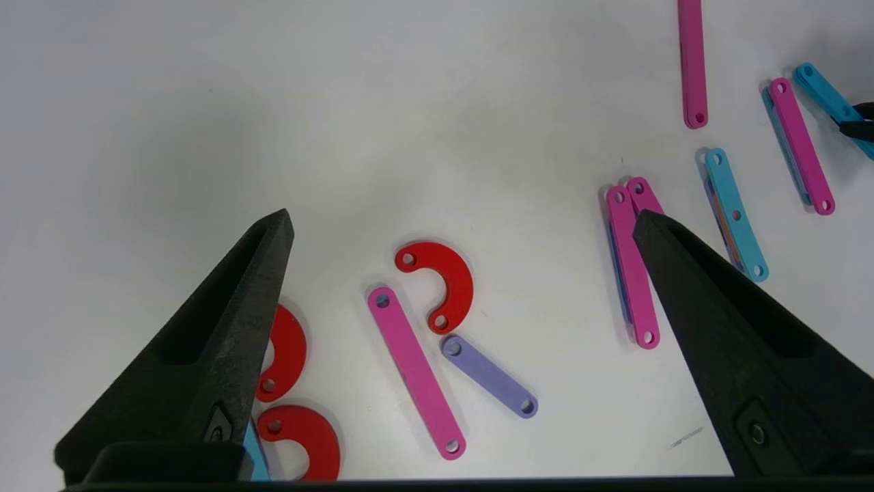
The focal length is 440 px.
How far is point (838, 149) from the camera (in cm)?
41.0
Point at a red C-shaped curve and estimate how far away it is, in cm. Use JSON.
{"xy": [423, 255], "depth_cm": 31.9}
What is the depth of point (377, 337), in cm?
31.1
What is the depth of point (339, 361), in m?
0.30
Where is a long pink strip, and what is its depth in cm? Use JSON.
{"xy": [620, 207], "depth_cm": 34.7}
